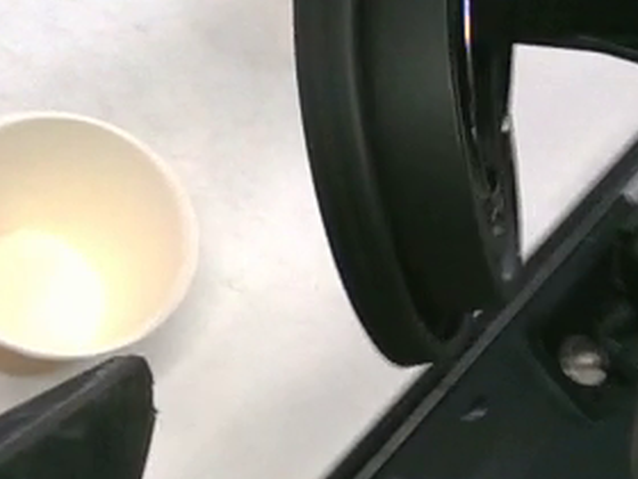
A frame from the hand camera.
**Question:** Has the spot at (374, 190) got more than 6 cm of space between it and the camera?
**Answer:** Yes.

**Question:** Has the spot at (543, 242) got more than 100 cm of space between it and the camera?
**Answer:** No.

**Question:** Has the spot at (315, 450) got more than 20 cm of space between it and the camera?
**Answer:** Yes.

